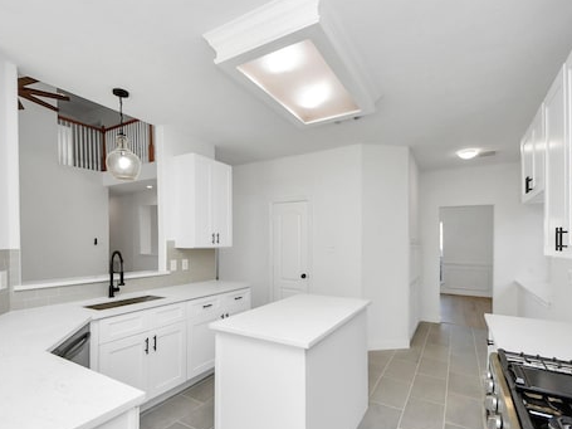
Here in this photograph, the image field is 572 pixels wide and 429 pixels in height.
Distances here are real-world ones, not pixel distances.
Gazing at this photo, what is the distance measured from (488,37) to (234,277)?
14.0 feet

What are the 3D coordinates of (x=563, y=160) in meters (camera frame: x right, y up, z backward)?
(1.28, 0.24, -1.53)

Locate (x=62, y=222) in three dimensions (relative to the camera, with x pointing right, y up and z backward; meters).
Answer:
(-3.62, -0.13, -4.61)

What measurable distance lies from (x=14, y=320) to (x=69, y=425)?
1506 millimetres

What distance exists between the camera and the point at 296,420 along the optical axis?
1528mm

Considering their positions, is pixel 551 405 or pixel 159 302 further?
pixel 159 302

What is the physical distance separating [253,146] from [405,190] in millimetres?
2122

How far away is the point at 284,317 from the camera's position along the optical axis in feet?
6.42

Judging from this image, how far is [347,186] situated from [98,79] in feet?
9.93

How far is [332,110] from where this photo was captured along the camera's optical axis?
251 cm

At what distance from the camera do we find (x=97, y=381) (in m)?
1.03

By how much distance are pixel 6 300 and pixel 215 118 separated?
7.65 feet

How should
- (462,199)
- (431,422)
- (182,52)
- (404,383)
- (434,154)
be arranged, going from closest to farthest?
1. (182,52)
2. (431,422)
3. (404,383)
4. (434,154)
5. (462,199)

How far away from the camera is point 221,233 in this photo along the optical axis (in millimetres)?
3672

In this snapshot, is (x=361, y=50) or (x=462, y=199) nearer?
(x=361, y=50)

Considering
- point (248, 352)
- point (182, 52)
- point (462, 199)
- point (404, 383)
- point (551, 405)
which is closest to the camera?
point (551, 405)

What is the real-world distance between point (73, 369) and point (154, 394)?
1.54 m

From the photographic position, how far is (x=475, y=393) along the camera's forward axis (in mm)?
2900

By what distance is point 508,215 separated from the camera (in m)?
5.18

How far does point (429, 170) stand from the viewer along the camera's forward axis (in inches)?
226

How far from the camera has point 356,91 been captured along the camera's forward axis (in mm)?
2148

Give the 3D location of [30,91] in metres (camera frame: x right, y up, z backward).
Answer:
(-2.51, 1.20, -2.85)

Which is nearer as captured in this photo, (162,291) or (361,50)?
(361,50)
